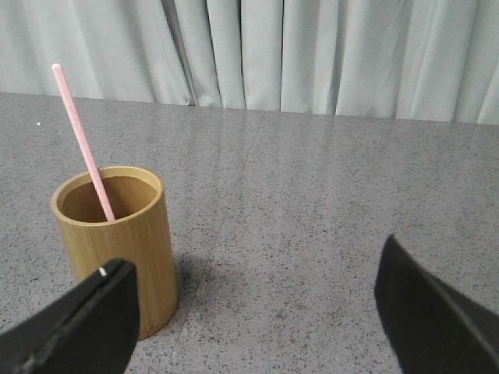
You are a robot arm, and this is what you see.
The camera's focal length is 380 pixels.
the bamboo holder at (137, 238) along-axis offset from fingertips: 14.9 cm
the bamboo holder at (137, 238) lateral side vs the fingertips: left
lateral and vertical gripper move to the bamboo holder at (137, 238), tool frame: left: 8.4 cm and down: 6.9 cm
